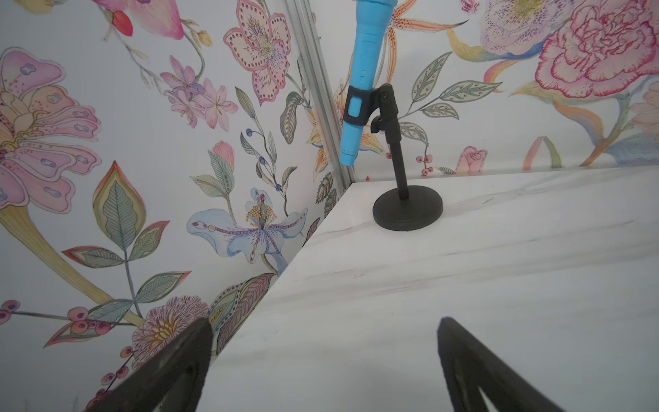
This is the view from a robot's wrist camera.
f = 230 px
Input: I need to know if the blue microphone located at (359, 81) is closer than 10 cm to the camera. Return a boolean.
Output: False
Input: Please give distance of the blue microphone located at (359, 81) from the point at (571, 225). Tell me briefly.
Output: Around 30.0 cm, point to point.
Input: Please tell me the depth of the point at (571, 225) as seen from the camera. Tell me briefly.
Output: 26.7 cm from the camera.
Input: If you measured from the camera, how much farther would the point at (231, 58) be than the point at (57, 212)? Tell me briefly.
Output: by 14.0 cm
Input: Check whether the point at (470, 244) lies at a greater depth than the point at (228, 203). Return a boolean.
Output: False
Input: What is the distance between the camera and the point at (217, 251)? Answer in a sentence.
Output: That's 33.1 cm.
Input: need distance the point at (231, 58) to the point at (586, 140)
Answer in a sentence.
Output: I get 56.0 cm.
